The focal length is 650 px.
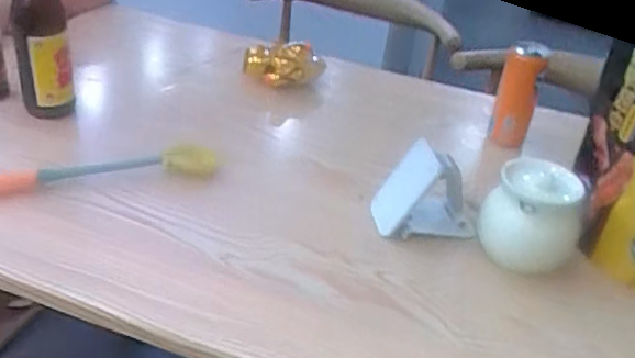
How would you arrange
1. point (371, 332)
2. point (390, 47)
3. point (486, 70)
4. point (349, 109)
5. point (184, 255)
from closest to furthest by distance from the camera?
point (371, 332) → point (184, 255) → point (349, 109) → point (486, 70) → point (390, 47)

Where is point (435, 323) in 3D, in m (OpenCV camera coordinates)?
(0.117, 0.143, 0.642)

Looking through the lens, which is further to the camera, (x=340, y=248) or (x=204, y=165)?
(x=204, y=165)

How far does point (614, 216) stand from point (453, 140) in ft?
1.123

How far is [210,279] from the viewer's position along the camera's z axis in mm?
655

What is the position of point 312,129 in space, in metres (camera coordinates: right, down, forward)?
(-0.007, -0.076, 0.980)

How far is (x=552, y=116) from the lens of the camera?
1043 millimetres

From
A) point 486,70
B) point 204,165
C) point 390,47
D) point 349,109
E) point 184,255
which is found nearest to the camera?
point 184,255

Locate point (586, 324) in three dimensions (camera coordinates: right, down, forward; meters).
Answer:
(0.273, 0.148, 0.657)

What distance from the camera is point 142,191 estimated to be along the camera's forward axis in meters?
0.770

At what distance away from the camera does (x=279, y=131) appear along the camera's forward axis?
98.2 cm

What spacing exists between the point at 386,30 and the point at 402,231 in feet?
4.080

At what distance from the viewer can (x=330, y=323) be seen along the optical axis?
24.43 inches

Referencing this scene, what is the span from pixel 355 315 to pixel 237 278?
127 mm

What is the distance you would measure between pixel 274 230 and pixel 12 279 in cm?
26.9

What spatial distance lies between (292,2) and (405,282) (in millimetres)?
957

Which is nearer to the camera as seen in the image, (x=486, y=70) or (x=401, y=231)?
(x=401, y=231)

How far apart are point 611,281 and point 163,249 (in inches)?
19.28

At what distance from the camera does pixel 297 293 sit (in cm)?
65.1

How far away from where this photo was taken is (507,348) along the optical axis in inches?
24.44

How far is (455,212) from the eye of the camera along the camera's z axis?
2.451 feet

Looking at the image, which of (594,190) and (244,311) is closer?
(244,311)

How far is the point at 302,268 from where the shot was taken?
683 mm
